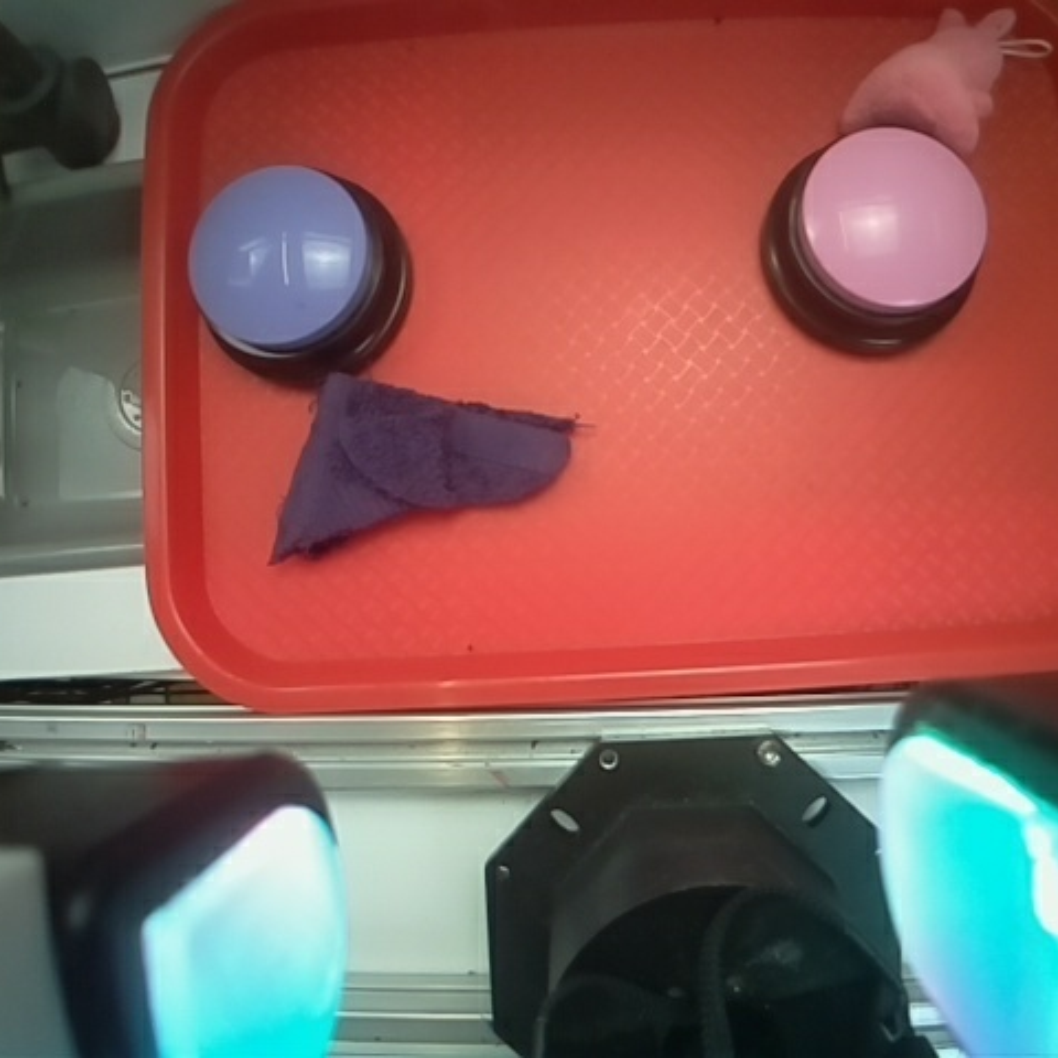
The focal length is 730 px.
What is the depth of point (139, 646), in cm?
29.9
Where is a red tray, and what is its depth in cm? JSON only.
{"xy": [677, 554], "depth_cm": 28.7}
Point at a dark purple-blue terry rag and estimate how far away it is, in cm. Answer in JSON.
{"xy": [406, 461], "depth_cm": 26.6}
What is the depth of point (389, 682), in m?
0.279
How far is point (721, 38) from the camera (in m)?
0.296
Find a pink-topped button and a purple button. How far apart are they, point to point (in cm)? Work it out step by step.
Pink-topped button: pixel (887, 221), depth: about 25.6 cm
Purple button: pixel (287, 265), depth: about 25.9 cm
Offset across the image: about 21.7 cm
Depth offset = 25.9 - 25.6 = 0.3 cm
Straight-line distance = sqrt(offset across the image^2 + depth offset^2) = sqrt(21.7^2 + 0.3^2) = 21.7 cm
